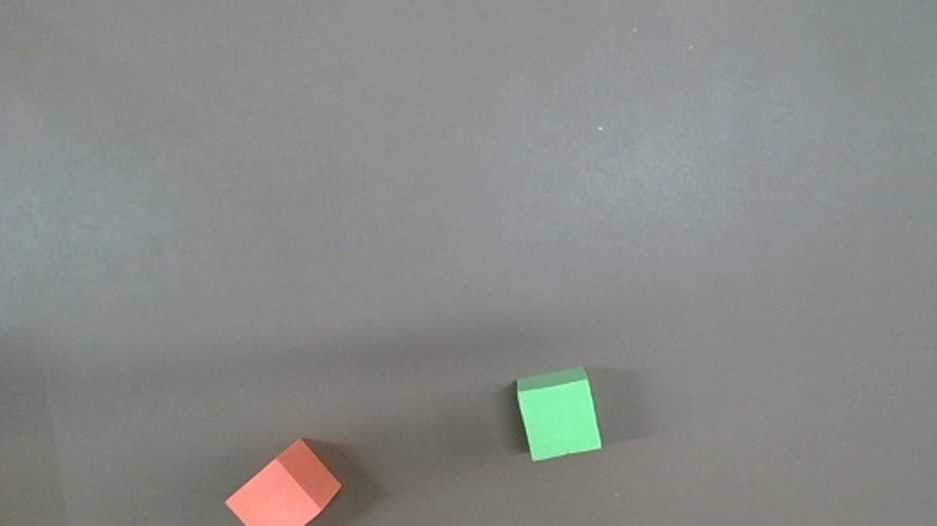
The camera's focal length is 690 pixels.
Input: Estimate how far from the lens the green cube is.
Output: 56.3 centimetres.
Input: how wide the green cube is?
Output: 5.8 centimetres.
